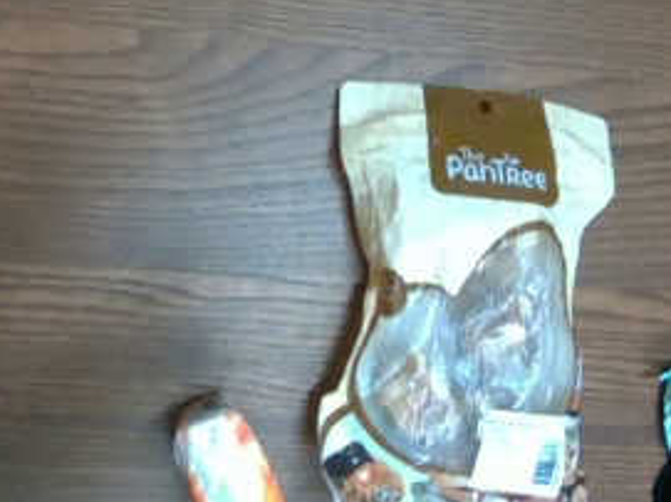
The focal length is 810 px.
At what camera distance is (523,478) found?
409mm

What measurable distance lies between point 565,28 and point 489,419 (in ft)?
0.72

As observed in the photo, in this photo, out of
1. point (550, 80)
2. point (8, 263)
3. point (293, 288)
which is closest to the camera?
point (8, 263)

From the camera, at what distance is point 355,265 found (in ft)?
1.39

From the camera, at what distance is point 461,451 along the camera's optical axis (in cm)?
39.9

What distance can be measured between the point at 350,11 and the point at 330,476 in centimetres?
23.8

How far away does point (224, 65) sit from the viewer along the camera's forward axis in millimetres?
409

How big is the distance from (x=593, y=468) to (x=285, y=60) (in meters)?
0.27

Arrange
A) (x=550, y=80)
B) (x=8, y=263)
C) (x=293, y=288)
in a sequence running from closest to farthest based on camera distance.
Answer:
(x=8, y=263), (x=293, y=288), (x=550, y=80)

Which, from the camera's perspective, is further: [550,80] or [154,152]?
[550,80]

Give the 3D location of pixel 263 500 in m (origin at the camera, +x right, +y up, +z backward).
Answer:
(-0.032, -0.109, -0.362)

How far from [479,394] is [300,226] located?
12.0 centimetres

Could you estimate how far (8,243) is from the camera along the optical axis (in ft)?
1.26

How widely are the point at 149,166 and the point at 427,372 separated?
170 millimetres

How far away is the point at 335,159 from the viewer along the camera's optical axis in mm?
422

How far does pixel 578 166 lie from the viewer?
43.0cm

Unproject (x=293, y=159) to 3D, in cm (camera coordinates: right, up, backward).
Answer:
(-2.3, 4.8, -41.6)

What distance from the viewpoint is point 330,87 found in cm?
42.2

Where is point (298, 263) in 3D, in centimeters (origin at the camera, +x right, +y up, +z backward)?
(-2.0, -0.6, -41.6)

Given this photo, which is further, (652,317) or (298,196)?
(652,317)

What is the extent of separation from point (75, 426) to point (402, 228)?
185 mm

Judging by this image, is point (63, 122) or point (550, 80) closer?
point (63, 122)

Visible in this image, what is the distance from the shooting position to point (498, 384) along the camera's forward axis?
1.333 ft
